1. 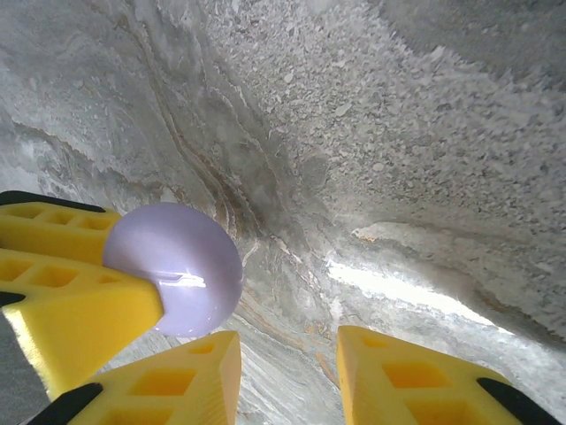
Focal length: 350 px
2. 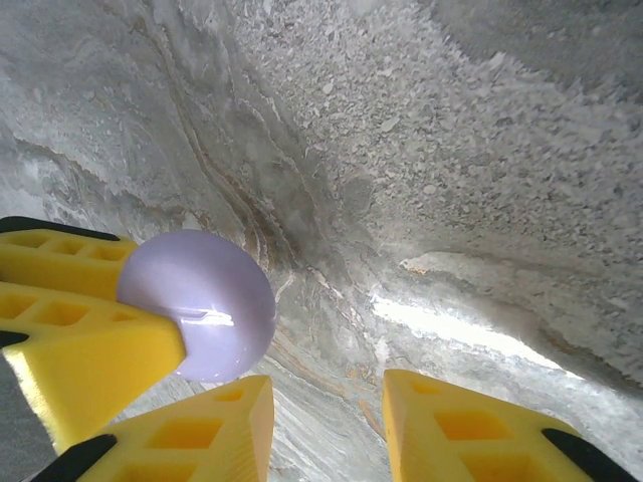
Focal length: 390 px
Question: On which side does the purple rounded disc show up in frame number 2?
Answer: Left

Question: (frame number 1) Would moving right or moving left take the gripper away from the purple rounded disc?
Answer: Right

